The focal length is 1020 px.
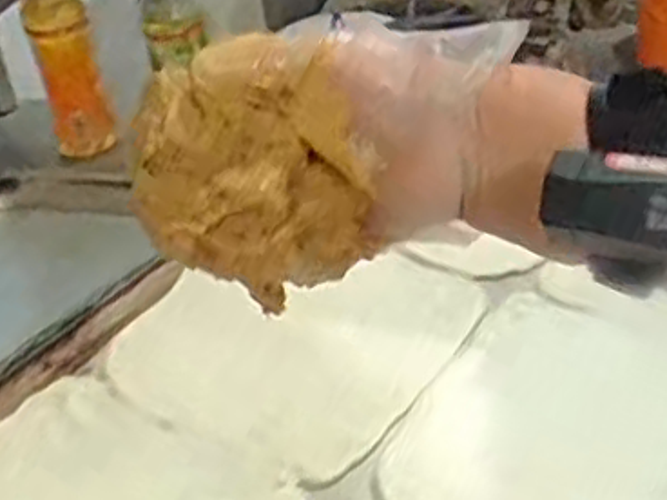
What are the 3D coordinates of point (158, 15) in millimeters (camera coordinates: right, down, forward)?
(-183, -246, 1064)

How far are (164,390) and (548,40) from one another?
2.155 metres

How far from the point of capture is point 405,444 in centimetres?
51.5

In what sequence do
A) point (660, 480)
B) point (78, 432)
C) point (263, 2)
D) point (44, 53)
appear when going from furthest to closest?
point (263, 2) > point (44, 53) > point (78, 432) > point (660, 480)

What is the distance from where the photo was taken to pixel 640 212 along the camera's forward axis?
324mm

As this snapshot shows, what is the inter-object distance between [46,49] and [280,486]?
720mm

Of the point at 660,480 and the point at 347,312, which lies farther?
the point at 347,312

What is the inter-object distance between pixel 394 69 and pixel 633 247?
114 millimetres

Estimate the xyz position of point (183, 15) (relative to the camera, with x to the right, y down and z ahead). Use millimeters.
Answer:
(-157, -246, 1065)

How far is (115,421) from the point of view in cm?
55.2

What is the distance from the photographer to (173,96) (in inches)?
15.37

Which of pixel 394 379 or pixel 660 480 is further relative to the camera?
pixel 394 379

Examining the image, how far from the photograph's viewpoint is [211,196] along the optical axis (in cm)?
37.4

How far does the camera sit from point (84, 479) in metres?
0.518

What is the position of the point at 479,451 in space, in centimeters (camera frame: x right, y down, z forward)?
(7.4, 10.2, 51.4)

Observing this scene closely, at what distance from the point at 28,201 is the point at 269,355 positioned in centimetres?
31.5

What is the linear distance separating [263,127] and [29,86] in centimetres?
96.9

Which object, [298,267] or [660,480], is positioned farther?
[660,480]

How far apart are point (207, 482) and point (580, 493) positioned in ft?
0.602

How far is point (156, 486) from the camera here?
0.512m

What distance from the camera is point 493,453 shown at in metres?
0.512

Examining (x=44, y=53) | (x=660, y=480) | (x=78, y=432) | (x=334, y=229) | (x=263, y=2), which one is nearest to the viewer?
(x=334, y=229)

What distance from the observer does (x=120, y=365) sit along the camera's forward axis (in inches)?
23.13
